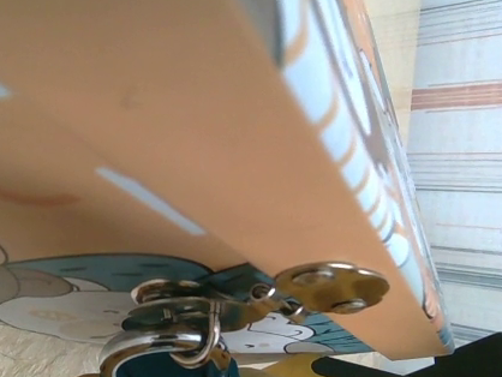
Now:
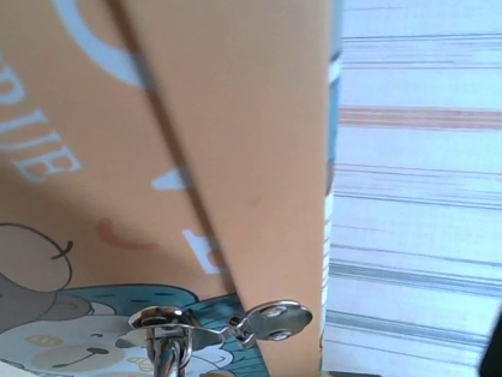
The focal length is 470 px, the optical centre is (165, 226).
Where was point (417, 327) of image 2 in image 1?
out of view
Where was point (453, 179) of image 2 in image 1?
out of view
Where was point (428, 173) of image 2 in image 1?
out of view
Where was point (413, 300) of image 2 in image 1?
out of view
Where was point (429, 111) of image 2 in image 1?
out of view
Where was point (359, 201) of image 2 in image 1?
out of view
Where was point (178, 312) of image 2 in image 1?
moved
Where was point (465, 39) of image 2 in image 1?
out of view
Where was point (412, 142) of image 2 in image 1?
out of view
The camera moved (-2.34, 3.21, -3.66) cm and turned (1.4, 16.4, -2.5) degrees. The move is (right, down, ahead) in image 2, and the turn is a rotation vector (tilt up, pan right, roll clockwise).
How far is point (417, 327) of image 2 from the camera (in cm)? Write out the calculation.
In image 1: out of view, so can't triangulate
Depth ≈ 64.0 cm
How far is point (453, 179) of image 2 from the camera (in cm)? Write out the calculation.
In image 1: out of view, so can't triangulate
Depth ≈ 63.9 cm
